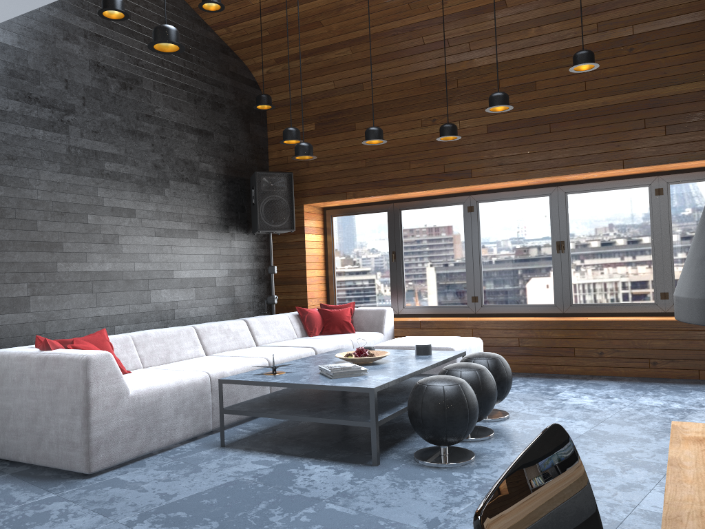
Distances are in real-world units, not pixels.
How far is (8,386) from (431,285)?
4.64 meters

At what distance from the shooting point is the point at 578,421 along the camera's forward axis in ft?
13.6

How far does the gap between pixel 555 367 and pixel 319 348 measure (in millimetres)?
2391

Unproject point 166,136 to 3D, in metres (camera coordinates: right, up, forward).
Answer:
(-1.89, 1.29, 6.23)

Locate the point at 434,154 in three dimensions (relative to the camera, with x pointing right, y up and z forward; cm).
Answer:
(89, 119, 667)

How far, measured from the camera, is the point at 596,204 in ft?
20.7

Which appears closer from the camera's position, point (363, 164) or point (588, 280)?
point (588, 280)

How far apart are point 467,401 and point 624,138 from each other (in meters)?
3.65

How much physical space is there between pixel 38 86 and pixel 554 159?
15.5 ft

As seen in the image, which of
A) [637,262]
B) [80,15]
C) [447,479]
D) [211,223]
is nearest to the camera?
[447,479]

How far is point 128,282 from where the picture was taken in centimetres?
571

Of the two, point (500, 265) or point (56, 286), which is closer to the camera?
point (56, 286)

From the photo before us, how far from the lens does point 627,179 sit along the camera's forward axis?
20.2 ft

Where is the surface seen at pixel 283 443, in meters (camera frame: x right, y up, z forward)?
(-0.44, -1.15, 3.90)

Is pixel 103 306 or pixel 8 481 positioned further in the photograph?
pixel 103 306

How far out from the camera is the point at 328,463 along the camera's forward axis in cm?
346

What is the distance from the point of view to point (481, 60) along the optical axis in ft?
21.0

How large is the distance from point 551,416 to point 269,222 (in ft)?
12.8

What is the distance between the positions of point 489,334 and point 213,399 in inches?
127

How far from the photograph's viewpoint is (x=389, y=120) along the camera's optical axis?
693cm

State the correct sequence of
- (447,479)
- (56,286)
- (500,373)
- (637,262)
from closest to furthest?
(447,479) → (500,373) → (56,286) → (637,262)

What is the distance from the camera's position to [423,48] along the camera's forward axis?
6.58 m

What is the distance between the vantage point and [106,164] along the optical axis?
18.2 ft
